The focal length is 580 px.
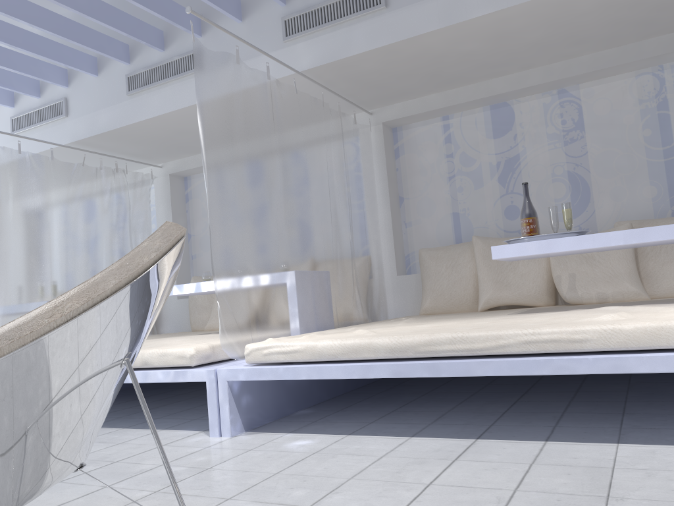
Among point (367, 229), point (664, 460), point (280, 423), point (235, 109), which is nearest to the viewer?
point (664, 460)

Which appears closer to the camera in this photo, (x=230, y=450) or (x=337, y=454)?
(x=337, y=454)

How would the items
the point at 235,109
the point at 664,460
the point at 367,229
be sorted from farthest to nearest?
the point at 367,229, the point at 235,109, the point at 664,460

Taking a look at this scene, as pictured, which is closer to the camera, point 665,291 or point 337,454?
point 337,454

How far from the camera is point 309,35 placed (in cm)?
364

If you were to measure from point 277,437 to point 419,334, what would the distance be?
79cm

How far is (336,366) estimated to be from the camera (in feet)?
7.62

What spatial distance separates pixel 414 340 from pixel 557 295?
202 cm

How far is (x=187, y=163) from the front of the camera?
5398 millimetres

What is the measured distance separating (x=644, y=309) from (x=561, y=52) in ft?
6.87

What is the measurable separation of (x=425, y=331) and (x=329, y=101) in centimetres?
239

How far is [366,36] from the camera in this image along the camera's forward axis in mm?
3445

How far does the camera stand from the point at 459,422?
245 centimetres

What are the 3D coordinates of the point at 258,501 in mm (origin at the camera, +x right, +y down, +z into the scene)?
(-226, 714, 1681)

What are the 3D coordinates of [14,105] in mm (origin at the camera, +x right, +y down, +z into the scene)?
(-2782, -1268, 5031)

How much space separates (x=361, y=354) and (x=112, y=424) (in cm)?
164

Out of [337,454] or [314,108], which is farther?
[314,108]

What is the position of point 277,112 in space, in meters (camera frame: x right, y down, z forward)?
(-0.34, -0.79, 3.31)

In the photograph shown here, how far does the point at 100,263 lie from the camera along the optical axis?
188 inches

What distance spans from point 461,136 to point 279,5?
63.7 inches

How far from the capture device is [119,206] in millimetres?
5030

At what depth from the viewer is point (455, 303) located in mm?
3991

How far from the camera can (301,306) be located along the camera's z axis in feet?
10.8
